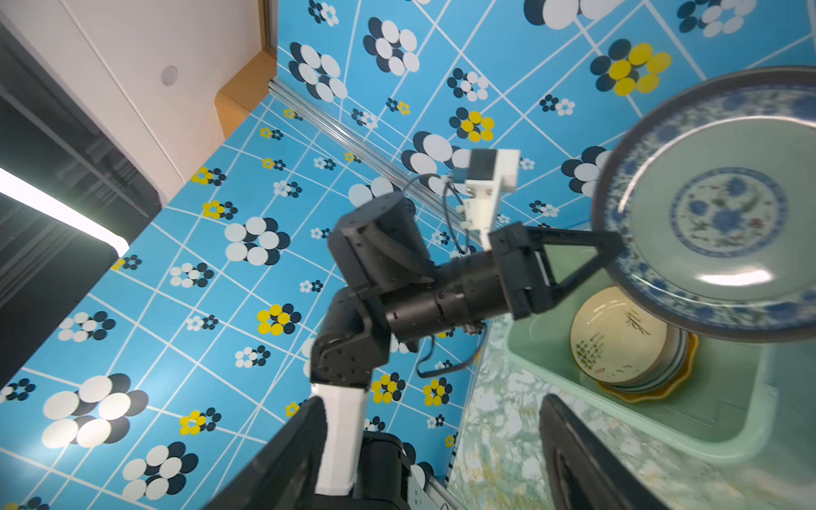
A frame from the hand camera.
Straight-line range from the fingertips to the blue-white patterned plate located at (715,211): twelve inches.
